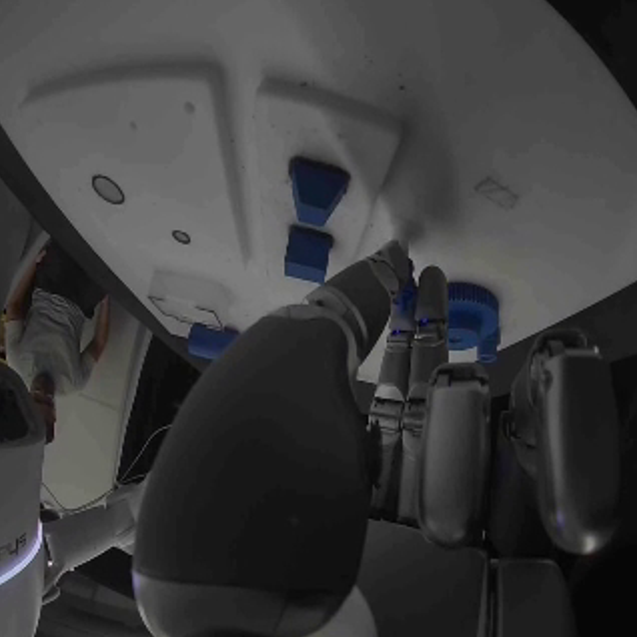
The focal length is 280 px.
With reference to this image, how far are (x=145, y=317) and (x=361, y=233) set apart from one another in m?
0.39

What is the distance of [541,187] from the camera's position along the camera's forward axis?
0.287ft

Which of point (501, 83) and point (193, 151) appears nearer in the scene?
point (501, 83)

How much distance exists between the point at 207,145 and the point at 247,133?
1.7 cm

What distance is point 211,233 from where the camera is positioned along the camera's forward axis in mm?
155

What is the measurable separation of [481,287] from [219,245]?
0.16m

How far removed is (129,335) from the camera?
1519 millimetres

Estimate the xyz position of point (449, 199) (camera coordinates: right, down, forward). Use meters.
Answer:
(0.057, -0.044, 0.111)

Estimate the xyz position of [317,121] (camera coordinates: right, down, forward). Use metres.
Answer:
(-0.001, -0.055, 0.087)

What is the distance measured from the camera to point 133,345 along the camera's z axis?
1.52 metres

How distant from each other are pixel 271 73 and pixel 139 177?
8.4cm

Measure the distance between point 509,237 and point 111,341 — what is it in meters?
1.97

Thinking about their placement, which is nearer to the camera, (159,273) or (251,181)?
(251,181)

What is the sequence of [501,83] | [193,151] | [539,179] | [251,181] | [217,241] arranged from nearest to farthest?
[501,83] < [539,179] < [193,151] < [251,181] < [217,241]

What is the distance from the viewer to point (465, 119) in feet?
0.26

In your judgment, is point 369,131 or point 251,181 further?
point 251,181

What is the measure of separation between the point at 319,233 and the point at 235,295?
131 millimetres

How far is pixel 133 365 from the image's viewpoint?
1521 mm

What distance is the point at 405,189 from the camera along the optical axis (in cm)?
11.4

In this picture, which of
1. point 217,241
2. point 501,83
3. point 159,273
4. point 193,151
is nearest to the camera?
point 501,83

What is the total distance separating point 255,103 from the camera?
85 mm

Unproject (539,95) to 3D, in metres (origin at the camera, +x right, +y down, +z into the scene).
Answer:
(0.070, -0.062, 0.062)

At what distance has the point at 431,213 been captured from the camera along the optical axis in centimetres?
12.0
